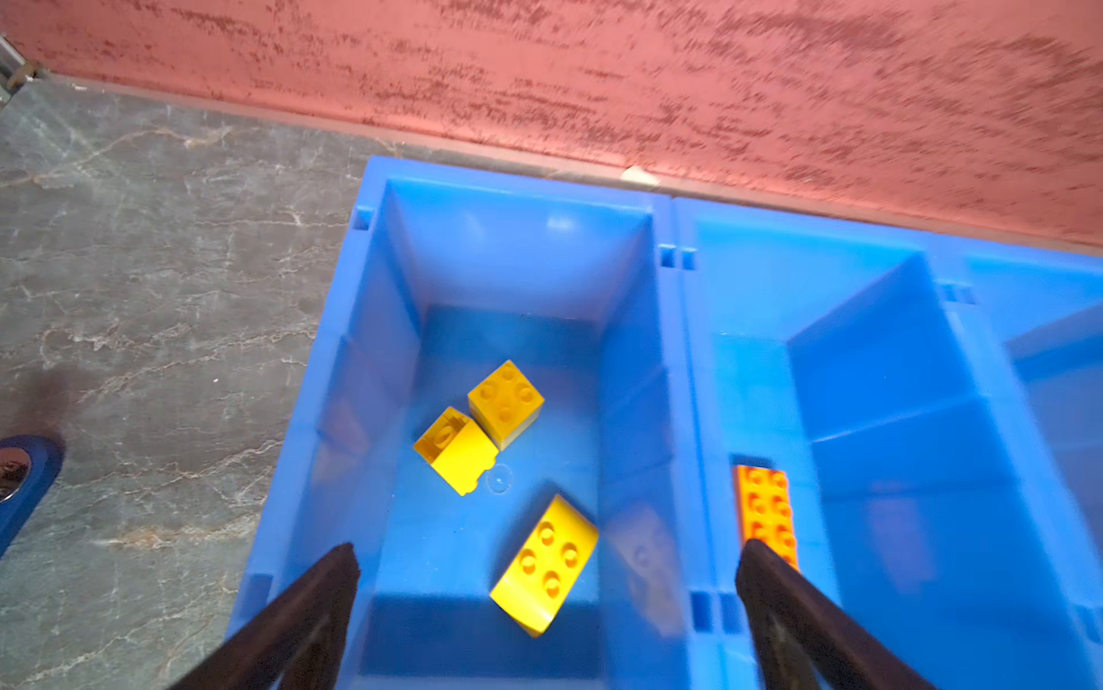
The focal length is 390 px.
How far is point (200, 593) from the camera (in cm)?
20.4
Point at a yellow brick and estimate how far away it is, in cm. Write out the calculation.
Position in the image: (503, 401)
Edges: (481, 425), (530, 382)
Apparent size = √((530 - 481)² + (425 - 382)²) = 65 px
Real size ≈ 3.5 cm
Distance from the camera = focal length · real size / apparent size = 390 · 3.5 / 65 = 21.0 cm
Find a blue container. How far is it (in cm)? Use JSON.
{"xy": [886, 363], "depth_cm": 22.4}
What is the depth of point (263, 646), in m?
0.065
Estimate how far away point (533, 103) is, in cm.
33.6
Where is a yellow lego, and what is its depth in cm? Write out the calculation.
Position in the image: (534, 585)
Edges: (521, 549), (573, 584)
Apparent size = √((573 - 521)² + (584 - 549)²) = 63 px
Real size ≈ 3.2 cm
Distance from the camera = focal length · real size / apparent size = 390 · 3.2 / 63 = 19.8 cm
